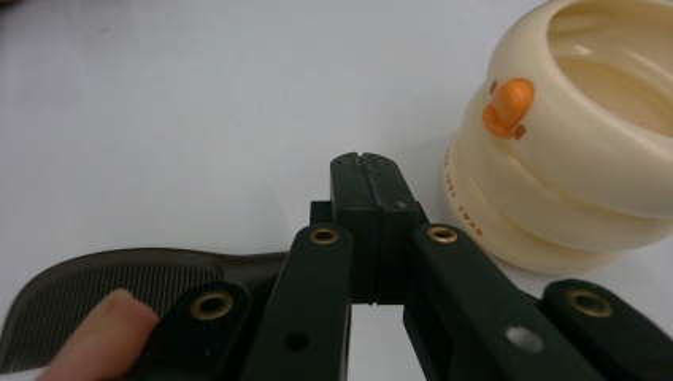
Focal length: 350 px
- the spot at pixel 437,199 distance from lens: 20.3 centimeters
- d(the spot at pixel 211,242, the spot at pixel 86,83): 15.8 centimeters
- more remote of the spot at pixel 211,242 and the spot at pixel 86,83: The spot at pixel 86,83
